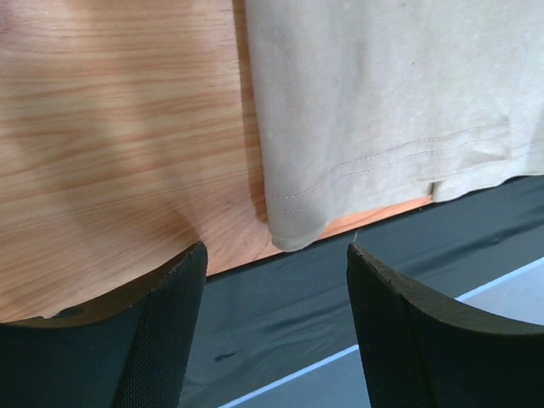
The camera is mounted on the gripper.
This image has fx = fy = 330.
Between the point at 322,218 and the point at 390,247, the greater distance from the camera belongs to the point at 390,247.
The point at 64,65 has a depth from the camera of 9 cm.
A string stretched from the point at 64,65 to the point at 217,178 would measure 6 cm.
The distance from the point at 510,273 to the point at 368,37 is 29 cm.
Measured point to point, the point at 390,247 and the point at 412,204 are 3 cm apart.
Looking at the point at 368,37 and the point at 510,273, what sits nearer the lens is the point at 368,37.
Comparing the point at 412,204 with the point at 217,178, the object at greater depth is the point at 412,204.
